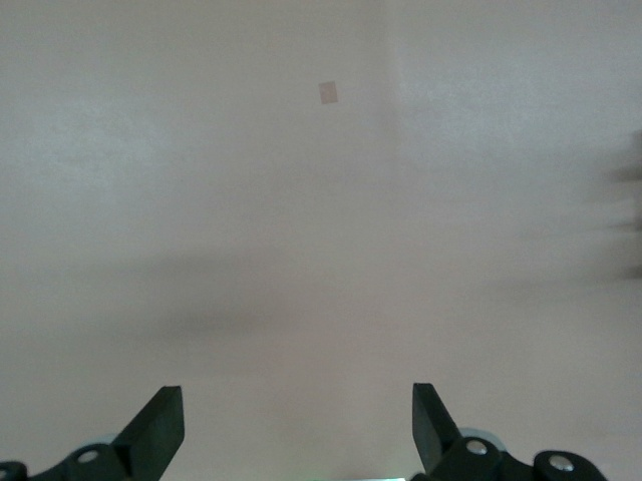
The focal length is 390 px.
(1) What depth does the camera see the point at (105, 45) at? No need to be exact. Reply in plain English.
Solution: Along the camera's viewing axis, the point at (105, 45) is 55 cm out.
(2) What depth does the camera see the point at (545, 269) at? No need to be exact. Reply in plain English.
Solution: Along the camera's viewing axis, the point at (545, 269) is 60 cm out.
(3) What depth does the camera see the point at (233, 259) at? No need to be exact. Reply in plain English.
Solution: Along the camera's viewing axis, the point at (233, 259) is 60 cm out.
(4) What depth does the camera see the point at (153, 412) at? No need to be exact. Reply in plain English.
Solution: Along the camera's viewing axis, the point at (153, 412) is 13 cm out.
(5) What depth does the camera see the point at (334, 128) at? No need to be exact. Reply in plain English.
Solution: Along the camera's viewing axis, the point at (334, 128) is 57 cm out.
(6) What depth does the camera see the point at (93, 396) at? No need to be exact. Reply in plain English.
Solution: Along the camera's viewing axis, the point at (93, 396) is 64 cm out.
